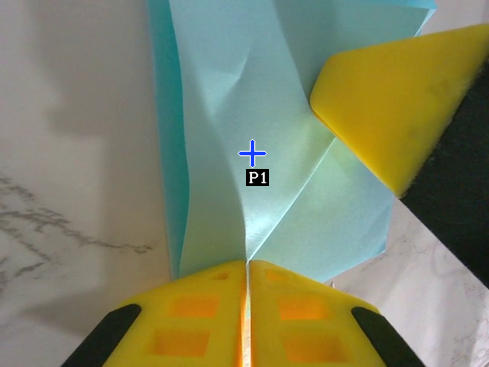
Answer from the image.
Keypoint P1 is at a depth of 0.08 metres.
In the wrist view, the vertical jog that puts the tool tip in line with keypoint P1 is 0.04 metres up.
